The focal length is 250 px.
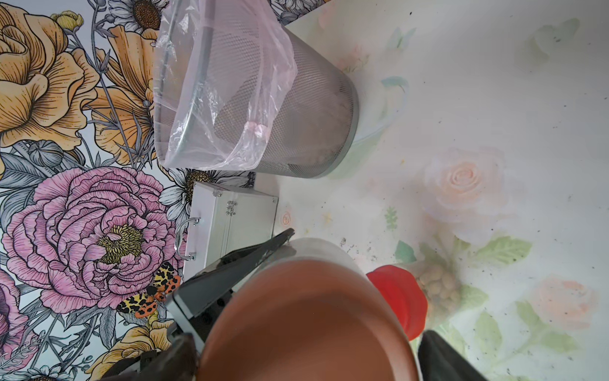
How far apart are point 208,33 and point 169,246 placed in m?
0.576

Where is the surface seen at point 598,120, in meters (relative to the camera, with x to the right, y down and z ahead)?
(0.283, -0.063, 0.237)

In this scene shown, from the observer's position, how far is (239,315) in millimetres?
80

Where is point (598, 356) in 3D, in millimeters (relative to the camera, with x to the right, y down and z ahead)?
(269, 141, 217)

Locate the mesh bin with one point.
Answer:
(305, 104)

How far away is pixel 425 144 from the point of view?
0.362m

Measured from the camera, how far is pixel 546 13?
0.278 metres

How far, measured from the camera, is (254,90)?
1.008 ft

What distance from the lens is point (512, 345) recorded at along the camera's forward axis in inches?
10.29

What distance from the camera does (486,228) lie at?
0.960 ft

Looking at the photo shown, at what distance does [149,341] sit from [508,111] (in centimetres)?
91.4

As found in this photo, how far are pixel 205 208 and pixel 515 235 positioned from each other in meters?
0.543

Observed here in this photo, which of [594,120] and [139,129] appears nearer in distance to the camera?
[594,120]

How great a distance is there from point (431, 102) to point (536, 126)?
0.127 metres

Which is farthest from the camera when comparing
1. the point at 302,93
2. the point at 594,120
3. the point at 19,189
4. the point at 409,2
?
the point at 19,189

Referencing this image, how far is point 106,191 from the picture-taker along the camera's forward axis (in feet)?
1.901

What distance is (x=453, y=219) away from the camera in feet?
1.054

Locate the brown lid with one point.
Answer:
(305, 334)

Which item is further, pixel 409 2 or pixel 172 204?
pixel 172 204
